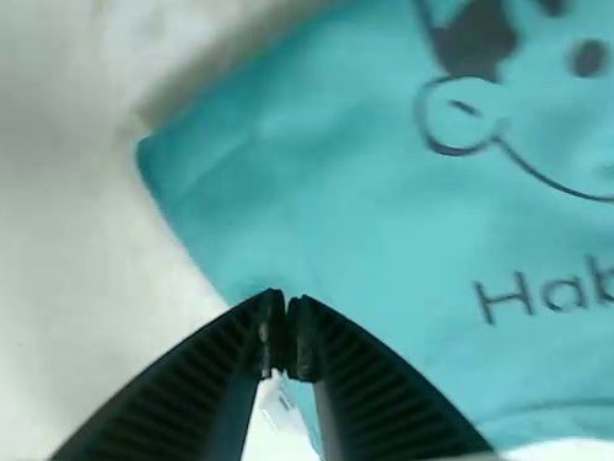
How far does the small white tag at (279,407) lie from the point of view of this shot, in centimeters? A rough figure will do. 23 cm
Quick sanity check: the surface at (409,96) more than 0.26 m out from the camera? no
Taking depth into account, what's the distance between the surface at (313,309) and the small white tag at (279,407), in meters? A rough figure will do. 0.11 m
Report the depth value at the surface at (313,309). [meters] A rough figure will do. 0.13 m
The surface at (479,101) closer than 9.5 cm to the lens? no
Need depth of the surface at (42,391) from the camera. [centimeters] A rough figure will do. 24 cm
